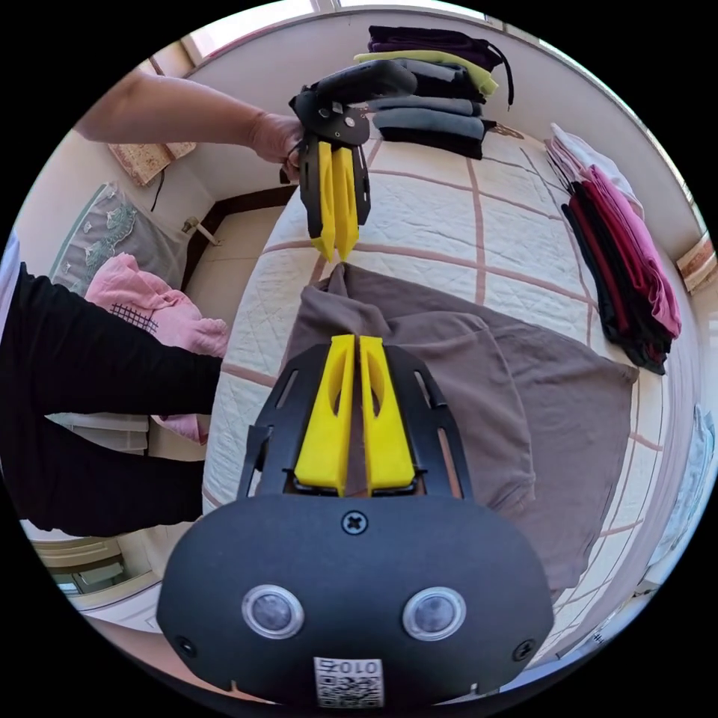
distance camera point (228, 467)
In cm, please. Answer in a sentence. Looking through the camera, point (228, 467) is about 22.7cm away.
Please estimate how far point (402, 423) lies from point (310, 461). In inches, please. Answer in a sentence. Measured point to point, point (402, 423) and point (310, 461) are 1.4in apart.
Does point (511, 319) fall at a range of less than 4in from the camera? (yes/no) No
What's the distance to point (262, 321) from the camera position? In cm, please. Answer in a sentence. Relative to the camera, point (262, 321) sits at a depth of 25.4cm.
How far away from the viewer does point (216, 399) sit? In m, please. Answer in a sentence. The z-distance from the camera to point (216, 399) is 0.244m.
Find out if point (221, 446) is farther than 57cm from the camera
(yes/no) No
